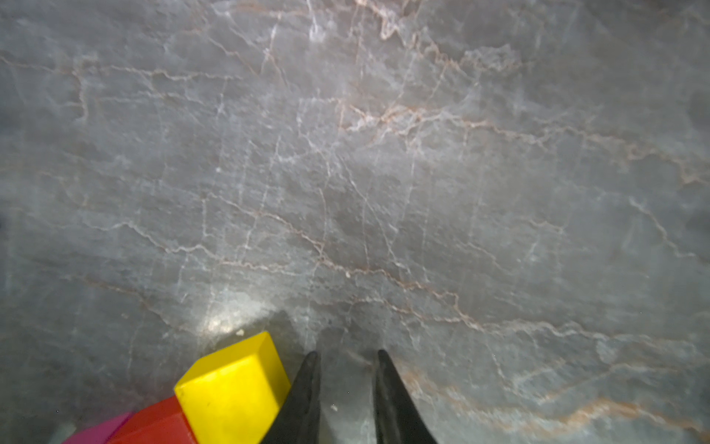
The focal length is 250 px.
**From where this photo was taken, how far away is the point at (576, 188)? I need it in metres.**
~0.094 metres

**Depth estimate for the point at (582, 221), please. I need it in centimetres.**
~9.6 centimetres

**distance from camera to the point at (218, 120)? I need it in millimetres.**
~89 millimetres

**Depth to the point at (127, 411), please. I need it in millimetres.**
~97 millimetres

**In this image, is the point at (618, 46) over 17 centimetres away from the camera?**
No

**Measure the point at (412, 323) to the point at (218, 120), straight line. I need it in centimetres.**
~10.1 centimetres

